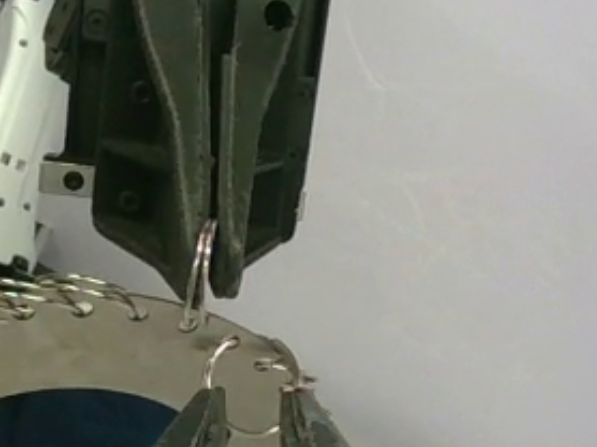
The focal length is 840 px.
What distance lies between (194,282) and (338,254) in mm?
691

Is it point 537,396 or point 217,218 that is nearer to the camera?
point 217,218

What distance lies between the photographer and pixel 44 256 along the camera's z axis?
2.766ft

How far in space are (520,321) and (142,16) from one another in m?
0.758

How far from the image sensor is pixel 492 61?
770 mm

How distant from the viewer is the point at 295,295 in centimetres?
88.1

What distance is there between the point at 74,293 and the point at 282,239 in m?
0.099

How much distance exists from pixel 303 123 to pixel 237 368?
0.099 metres

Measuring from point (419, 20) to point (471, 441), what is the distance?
19.40 inches

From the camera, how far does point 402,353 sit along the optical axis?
3.004 ft

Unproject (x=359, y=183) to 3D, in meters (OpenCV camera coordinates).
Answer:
(0.058, -0.037, 0.823)

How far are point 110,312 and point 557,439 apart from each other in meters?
0.907

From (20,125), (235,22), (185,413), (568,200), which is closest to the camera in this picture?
(185,413)

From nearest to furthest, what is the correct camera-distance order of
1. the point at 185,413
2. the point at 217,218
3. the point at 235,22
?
the point at 185,413, the point at 217,218, the point at 235,22

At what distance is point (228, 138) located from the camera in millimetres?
194

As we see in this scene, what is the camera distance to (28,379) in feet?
0.532

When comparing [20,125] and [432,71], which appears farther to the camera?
[432,71]

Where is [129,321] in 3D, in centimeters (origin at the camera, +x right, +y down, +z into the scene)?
(-3.3, 1.9, 16.4)

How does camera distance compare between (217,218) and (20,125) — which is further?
(20,125)

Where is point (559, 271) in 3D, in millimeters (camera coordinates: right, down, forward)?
(265, 50, 868)

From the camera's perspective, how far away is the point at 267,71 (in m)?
0.209

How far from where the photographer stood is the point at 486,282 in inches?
34.46

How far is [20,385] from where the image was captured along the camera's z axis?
16.2 cm
